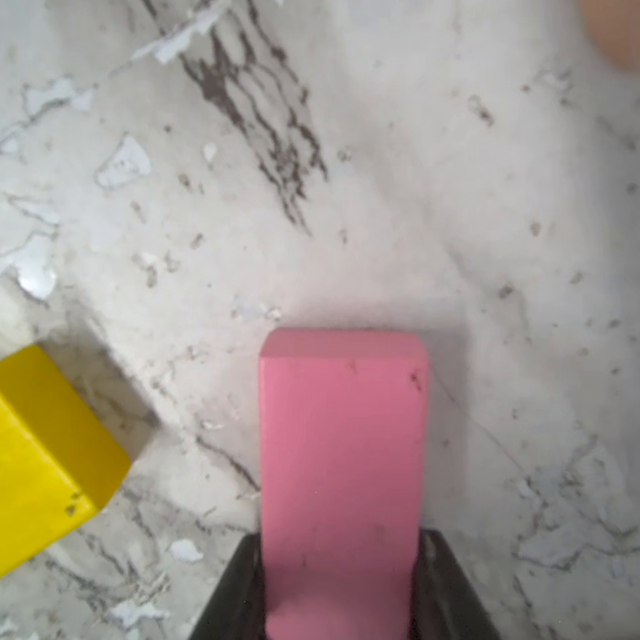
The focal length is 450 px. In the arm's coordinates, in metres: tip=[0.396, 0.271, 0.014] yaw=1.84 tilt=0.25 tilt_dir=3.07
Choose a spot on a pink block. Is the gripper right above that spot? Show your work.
Pink block: pixel (345, 464)
Going straight down, the gripper lands at: (332, 563)
Offset right in the image ≈ 0.002 m
Offset up in the image ≈ 0.029 m
Image right, in the arm's axes = (cos(yaw), sin(yaw)) = (cos(1.84), sin(1.84)) = (-0.266, 0.964)
Image up, in the arm's axes = (-sin(yaw), cos(yaw)) = (-0.964, -0.266)
Move = offset right × image right + offset up × image up = 0.002 × (-0.266, 0.964) + 0.029 × (-0.964, -0.266) = (-0.028, -0.006) m
Target = tip + move = (0.396, 0.271) + (-0.028, -0.006) = (0.368, 0.265) m
Length of the move = √((-0.028)² + (-0.006)²) = 0.029 m
Lined up (within 0.02 m)? 0.029 ≥ 0.02, so no
